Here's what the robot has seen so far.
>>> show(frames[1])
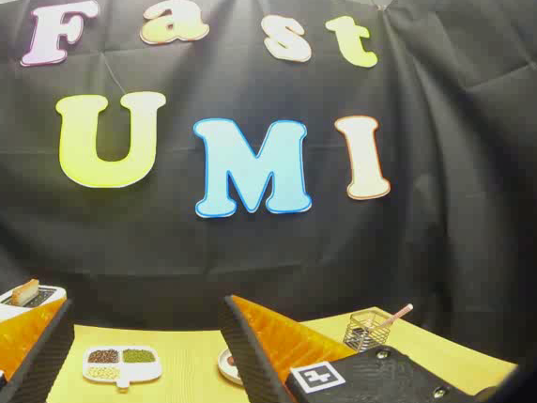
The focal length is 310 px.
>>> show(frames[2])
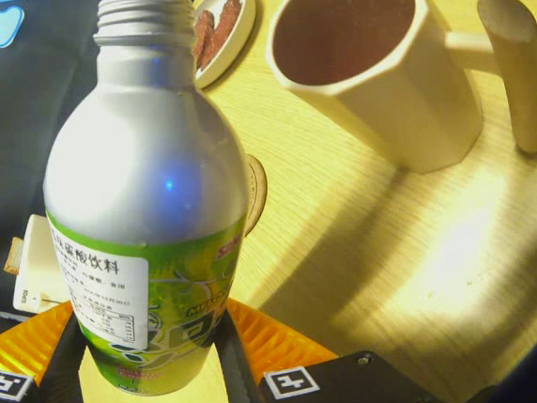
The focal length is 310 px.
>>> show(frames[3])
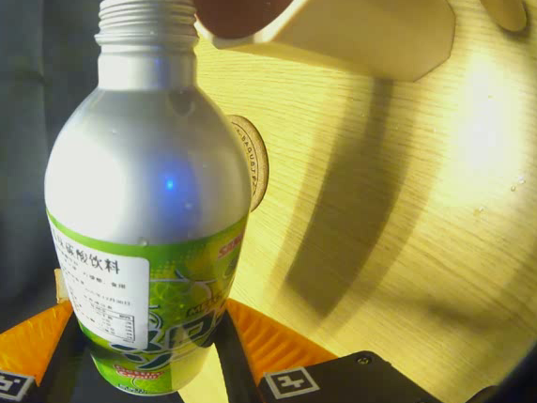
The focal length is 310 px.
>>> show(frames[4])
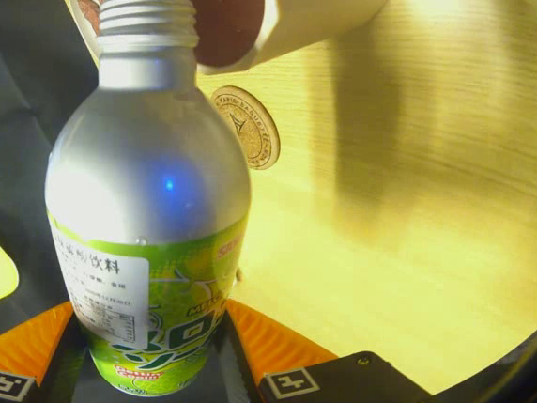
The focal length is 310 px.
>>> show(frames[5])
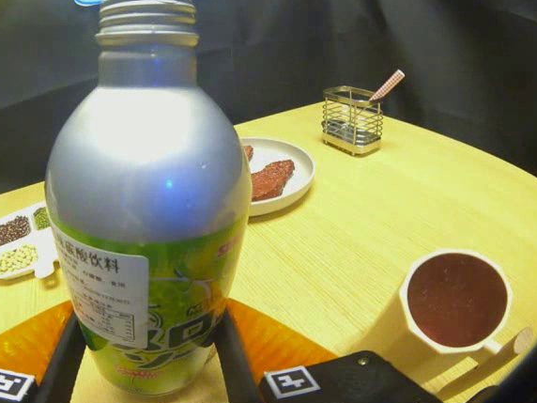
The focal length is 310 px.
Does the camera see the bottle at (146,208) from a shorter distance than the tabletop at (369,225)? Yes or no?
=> Yes.
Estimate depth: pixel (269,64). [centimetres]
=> 73.3 cm.
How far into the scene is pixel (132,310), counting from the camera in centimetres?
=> 8.0 cm.
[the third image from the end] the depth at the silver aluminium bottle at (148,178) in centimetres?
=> 6.5 cm.
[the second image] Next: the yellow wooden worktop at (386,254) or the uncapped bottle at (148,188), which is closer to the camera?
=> The uncapped bottle.
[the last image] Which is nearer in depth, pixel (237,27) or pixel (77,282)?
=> Pixel (77,282).
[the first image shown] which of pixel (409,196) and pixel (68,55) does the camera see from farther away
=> Pixel (409,196).
